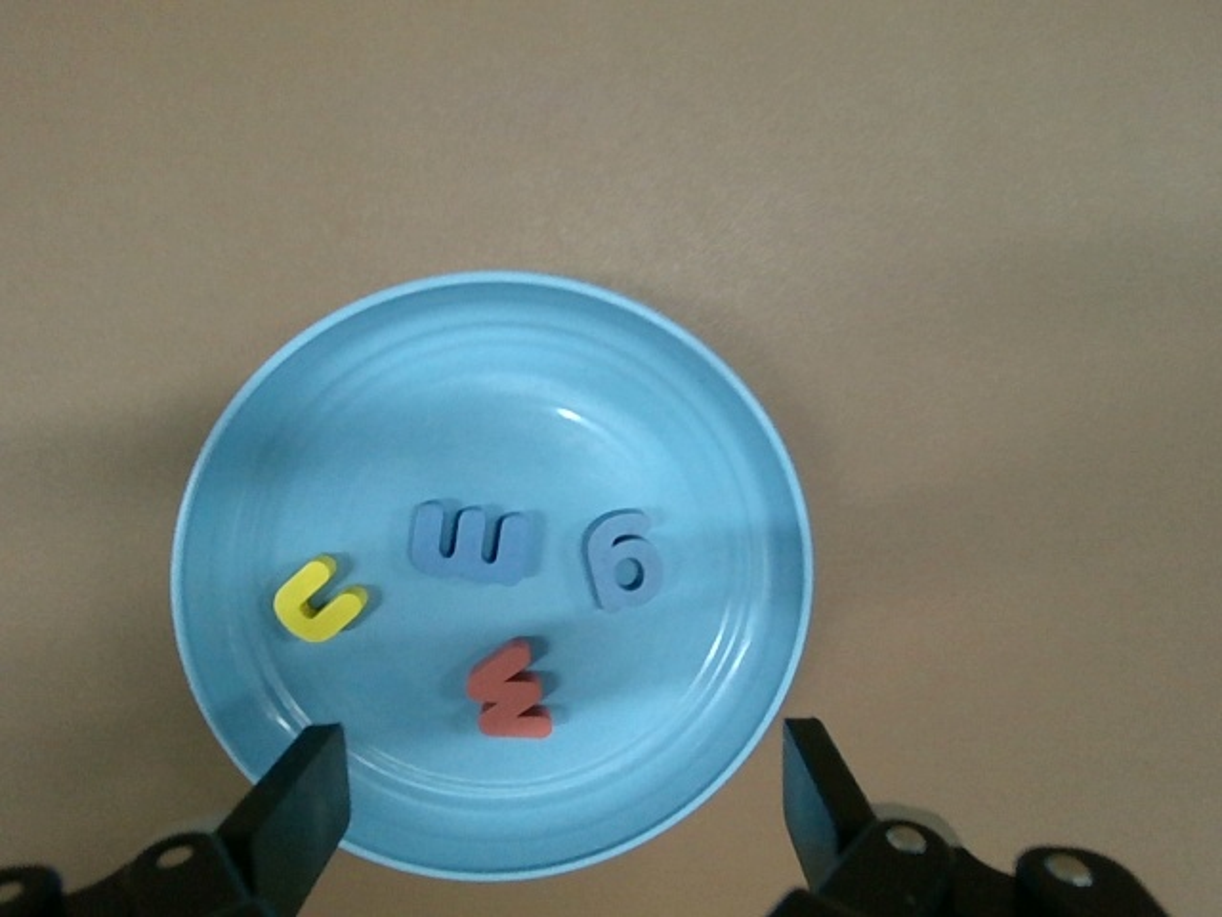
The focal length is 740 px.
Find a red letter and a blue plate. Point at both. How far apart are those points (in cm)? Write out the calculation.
Red letter: pixel (512, 690), depth ≈ 24.8 cm
Blue plate: pixel (535, 383), depth ≈ 23.9 cm
Difference in the image plane ≈ 10.3 cm
Depth difference = 24.8 − 23.9 = 0.9 cm
Straight-line distance = √(difference in the image plane² + depth difference²) = √(10.3² + 0.9²) = 10.3 cm
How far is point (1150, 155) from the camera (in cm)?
25.6
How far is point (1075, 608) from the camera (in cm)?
28.1
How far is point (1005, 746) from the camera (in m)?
0.29
